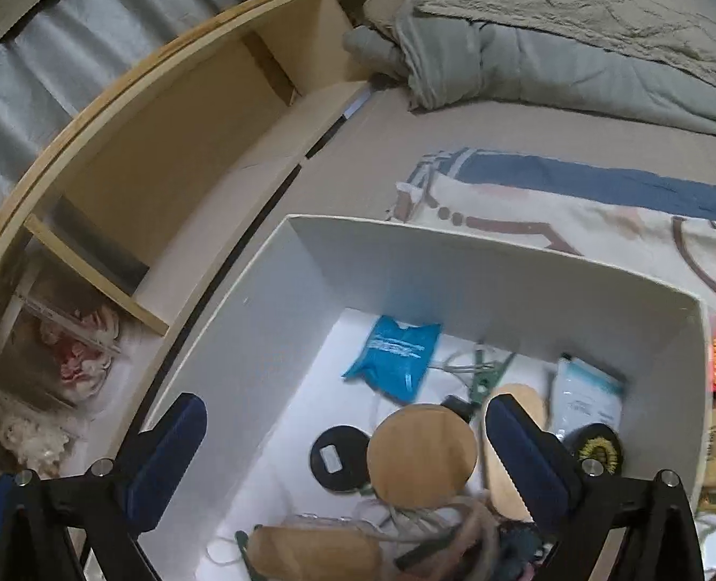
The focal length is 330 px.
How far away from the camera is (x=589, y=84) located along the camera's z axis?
33.1cm

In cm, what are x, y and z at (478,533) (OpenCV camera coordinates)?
(6.9, 13.5, 13.9)

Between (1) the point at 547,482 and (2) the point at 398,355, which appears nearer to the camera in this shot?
(1) the point at 547,482

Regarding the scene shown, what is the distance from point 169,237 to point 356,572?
2.147 ft

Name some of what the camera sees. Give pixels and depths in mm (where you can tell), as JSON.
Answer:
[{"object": "blue packet", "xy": [393, 357], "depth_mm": 241}, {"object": "tan cylinder", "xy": [316, 555], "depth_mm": 151}, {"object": "grey folded quilt", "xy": [559, 30]}, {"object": "patterned cloth", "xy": [586, 212], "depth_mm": 250}, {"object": "black round tin", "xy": [337, 458], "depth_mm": 207}, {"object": "white open box", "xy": [249, 308], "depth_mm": 210}]

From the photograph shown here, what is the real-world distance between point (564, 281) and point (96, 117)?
471 millimetres

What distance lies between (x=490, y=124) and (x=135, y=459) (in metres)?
0.531

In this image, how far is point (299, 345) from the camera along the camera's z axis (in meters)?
0.264

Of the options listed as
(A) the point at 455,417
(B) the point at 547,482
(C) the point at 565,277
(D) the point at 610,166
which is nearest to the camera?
(B) the point at 547,482

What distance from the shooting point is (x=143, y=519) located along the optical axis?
0.173ft

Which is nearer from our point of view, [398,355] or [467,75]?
[398,355]

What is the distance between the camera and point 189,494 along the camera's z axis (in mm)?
182

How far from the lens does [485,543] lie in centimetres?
13.4

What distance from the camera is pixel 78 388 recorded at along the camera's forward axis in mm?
343

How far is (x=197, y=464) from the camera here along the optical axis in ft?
0.617

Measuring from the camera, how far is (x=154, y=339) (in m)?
0.395

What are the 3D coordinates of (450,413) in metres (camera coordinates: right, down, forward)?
(0.055, 0.073, 0.181)

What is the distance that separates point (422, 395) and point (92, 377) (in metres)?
0.451
